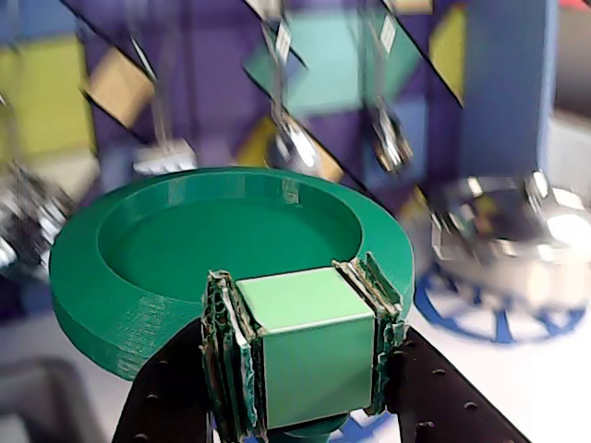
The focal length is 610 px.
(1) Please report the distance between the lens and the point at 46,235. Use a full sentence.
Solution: From the lens, the point at 46,235 is about 337 millimetres away.
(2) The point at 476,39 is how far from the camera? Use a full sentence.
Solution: The camera depth at the point at 476,39 is 425 millimetres.
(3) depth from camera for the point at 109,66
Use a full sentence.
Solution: The estimated depth of the point at 109,66 from the camera is 345 millimetres.
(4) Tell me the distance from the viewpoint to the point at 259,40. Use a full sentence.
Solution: The estimated depth of the point at 259,40 from the camera is 385 millimetres.
